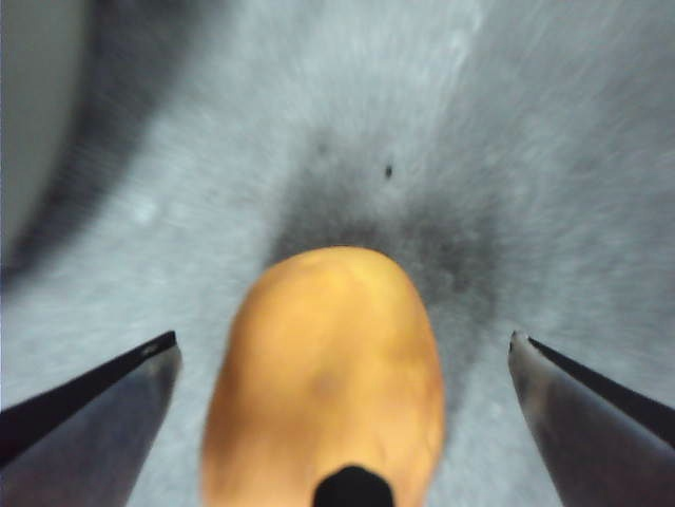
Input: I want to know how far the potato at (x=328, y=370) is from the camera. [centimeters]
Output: 10.0 centimeters.
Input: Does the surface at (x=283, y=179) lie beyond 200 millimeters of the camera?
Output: No.
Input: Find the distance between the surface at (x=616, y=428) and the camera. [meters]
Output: 0.090 meters.
